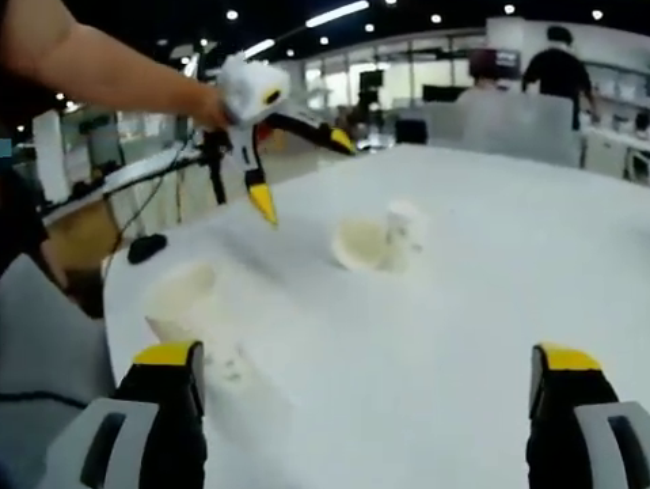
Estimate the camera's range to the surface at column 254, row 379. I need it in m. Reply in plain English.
About 0.249 metres.
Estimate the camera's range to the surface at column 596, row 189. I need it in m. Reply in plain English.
About 0.516 metres.
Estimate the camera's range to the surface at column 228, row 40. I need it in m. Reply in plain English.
About 4.277 metres.
